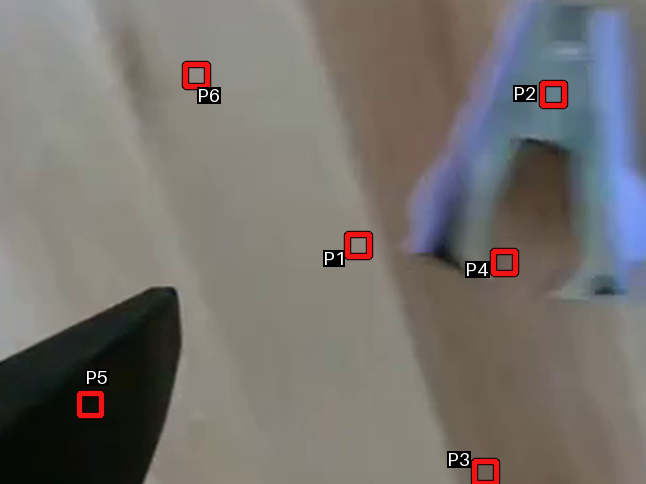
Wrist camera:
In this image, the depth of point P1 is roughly six inches.
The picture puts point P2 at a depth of five inches.
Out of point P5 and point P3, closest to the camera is point P5.
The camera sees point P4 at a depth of six inches.
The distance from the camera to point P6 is six inches.
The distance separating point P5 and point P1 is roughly three inches.
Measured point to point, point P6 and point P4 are three inches apart.
